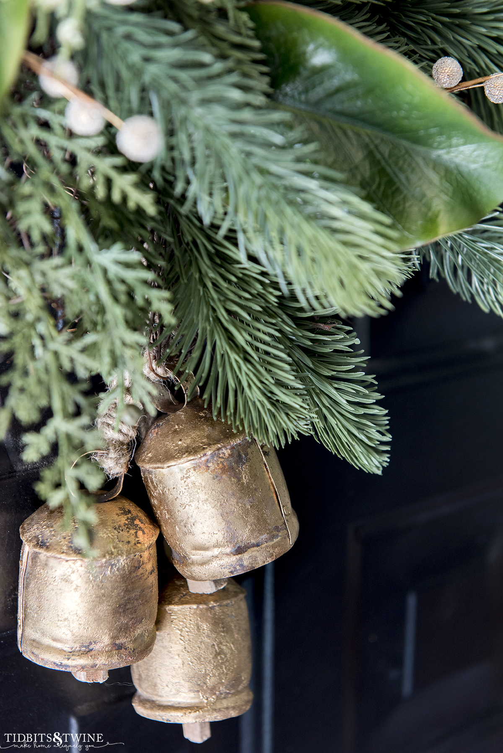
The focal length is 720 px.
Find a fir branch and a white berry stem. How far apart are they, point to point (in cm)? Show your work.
Fir branch: pixel (266, 351), depth ≈ 40.4 cm
White berry stem: pixel (71, 89), depth ≈ 28.7 cm
Gap in the image plane ≈ 12.9 cm
Depth gap = 40.4 − 28.7 = 11.7 cm
Straight-line distance = √(gap in the image plane² + depth gap²) = √(12.9² + 11.7²) = 17.4 cm
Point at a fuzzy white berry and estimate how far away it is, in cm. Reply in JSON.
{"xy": [139, 138], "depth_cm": 28.0}
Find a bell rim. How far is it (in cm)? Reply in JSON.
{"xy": [195, 712], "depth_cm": 48.5}
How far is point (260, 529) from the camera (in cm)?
42.7
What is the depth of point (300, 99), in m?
0.34
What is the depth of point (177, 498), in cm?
42.2
